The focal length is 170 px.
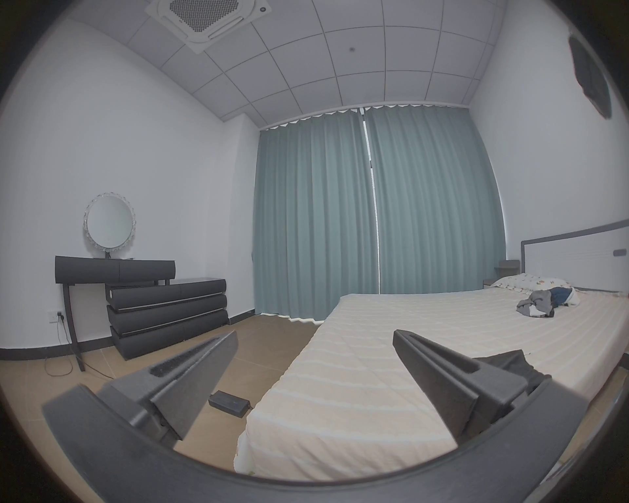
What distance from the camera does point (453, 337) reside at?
1.672 feet

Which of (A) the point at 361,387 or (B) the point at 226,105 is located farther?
(B) the point at 226,105

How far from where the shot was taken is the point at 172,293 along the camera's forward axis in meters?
1.192

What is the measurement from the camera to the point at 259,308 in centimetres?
217.6

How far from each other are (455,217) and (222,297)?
2.810 metres

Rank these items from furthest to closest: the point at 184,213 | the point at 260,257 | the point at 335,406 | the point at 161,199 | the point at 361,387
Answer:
1. the point at 260,257
2. the point at 184,213
3. the point at 161,199
4. the point at 361,387
5. the point at 335,406

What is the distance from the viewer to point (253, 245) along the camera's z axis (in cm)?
225.8

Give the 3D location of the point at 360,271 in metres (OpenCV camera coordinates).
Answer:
(0.522, 0.223, 1.847)

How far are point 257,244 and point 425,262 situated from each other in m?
2.078

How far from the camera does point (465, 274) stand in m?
1.500

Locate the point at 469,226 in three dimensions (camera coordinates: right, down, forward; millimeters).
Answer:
(1786, -295, 1503)

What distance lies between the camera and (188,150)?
158.4cm

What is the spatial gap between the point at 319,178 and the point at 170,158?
1786mm

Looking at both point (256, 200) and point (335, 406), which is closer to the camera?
point (335, 406)

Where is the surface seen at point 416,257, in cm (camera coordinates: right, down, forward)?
(112.3, 5.8, 168.1)

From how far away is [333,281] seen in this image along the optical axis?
192.7cm

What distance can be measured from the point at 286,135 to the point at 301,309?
2.506 metres

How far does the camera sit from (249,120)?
210.2cm

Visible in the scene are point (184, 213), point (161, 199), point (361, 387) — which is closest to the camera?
point (361, 387)

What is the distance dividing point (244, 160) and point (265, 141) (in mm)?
580

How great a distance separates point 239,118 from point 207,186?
3.788 feet

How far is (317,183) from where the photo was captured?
6.770ft

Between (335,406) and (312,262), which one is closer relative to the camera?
(335,406)
